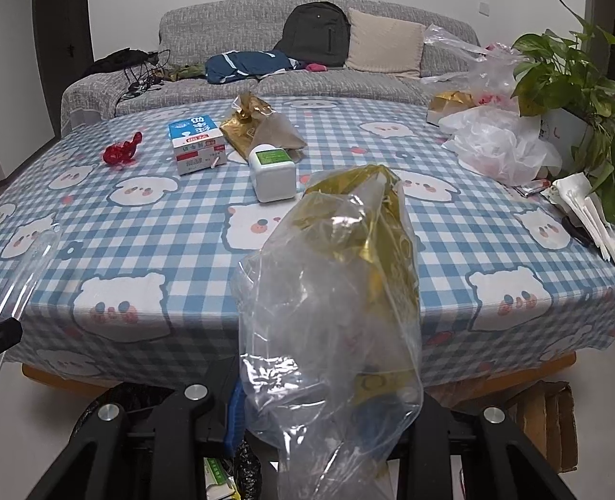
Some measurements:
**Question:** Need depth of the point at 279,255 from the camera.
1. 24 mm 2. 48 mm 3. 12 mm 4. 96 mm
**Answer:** 4.

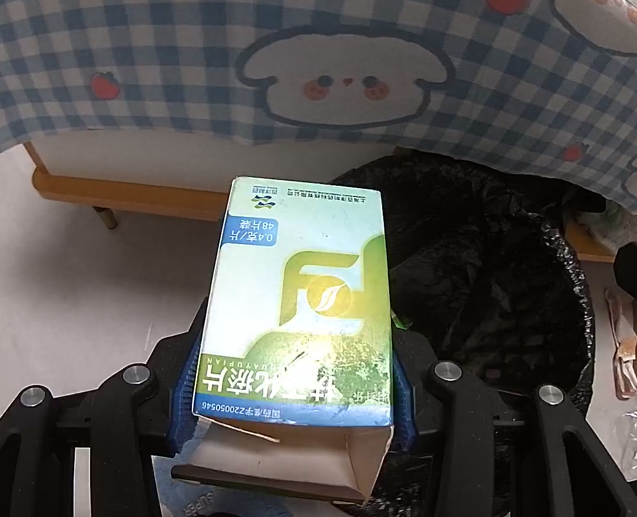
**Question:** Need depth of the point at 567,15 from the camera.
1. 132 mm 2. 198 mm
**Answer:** 1.

